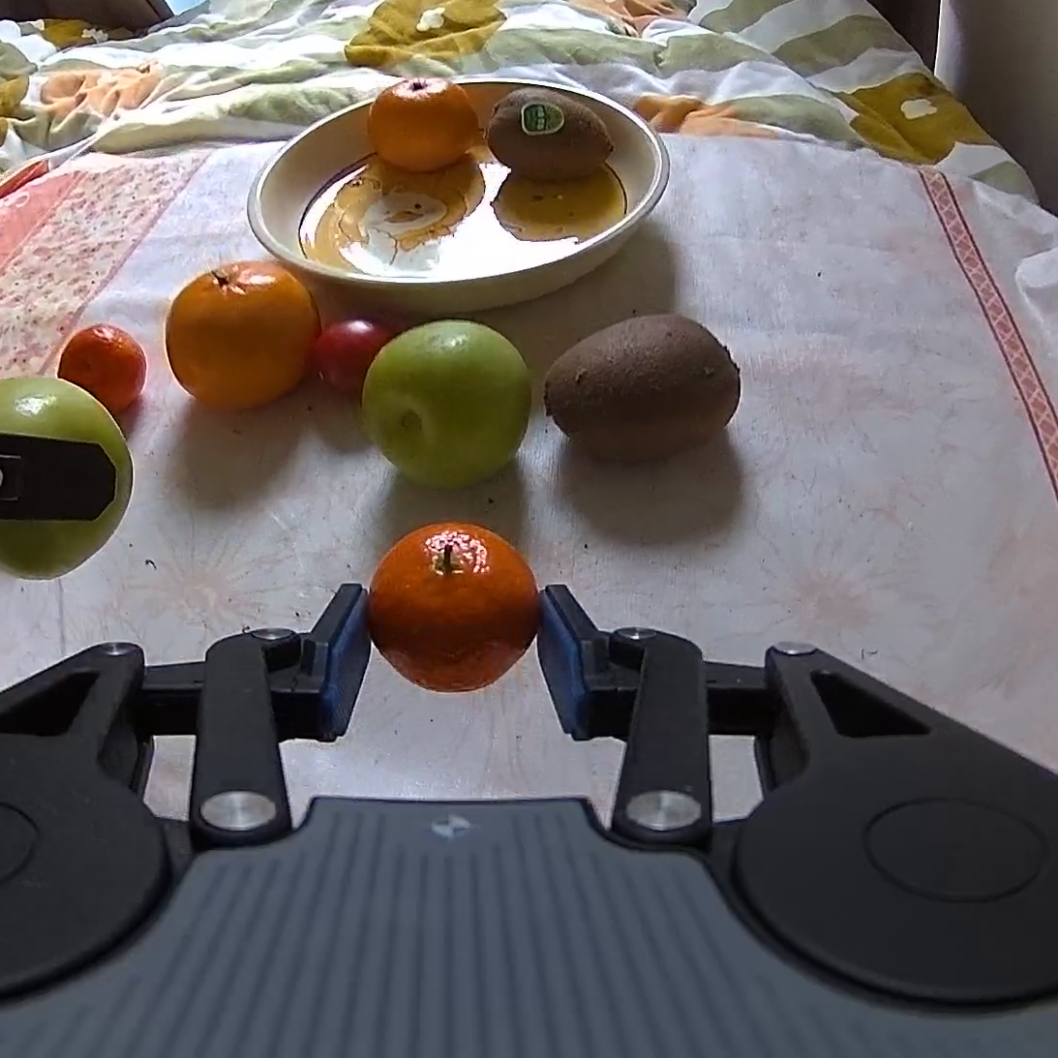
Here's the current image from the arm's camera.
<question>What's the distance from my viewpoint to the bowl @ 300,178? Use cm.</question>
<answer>About 36.1 centimeters.</answer>
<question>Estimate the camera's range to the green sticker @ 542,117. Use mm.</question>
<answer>About 321 millimeters.</answer>
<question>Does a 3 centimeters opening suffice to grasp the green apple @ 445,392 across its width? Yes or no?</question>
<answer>No.</answer>
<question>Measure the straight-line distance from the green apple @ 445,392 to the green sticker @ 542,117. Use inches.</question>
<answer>About 7.1 inches.</answer>
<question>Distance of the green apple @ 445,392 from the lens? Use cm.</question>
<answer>About 21.5 centimeters.</answer>
